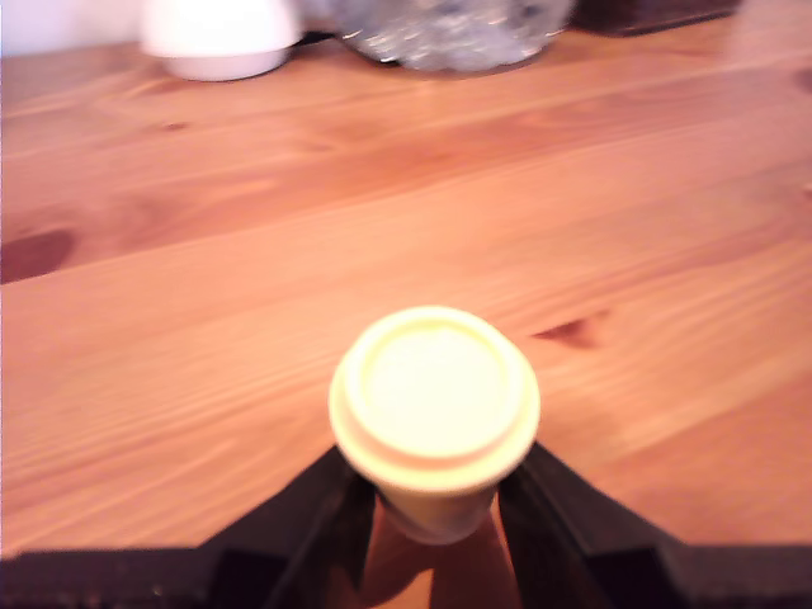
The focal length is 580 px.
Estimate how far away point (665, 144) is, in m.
0.28
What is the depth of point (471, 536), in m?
0.13
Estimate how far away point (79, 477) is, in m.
0.15
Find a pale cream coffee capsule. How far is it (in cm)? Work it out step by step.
Pixel: (435, 400)
Endpoints: (379, 489), (488, 325)
Size in the image = √((488 - 379)² + (489 - 325)²) = 197 px
Real size ≈ 3.2 cm
Distance from the camera = focal length × real size / size in the image = 580 × 3.2 / 197 = 9.4 cm
